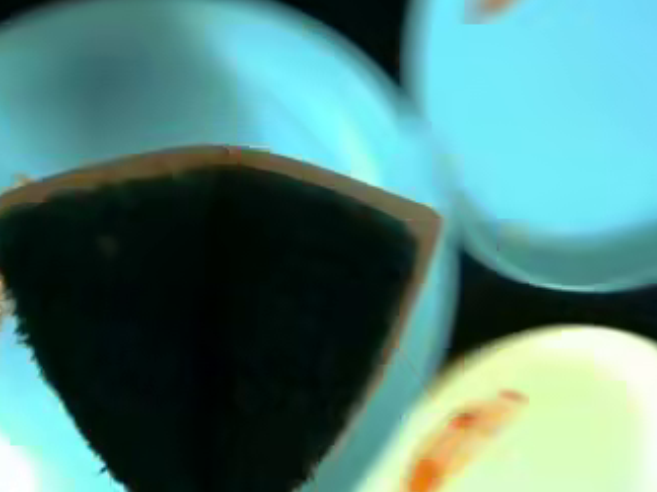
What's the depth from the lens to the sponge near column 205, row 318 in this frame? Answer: Roughly 0.073 meters.
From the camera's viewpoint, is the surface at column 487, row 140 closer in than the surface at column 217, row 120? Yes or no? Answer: No.
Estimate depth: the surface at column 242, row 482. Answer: Maybe 0.071 meters.
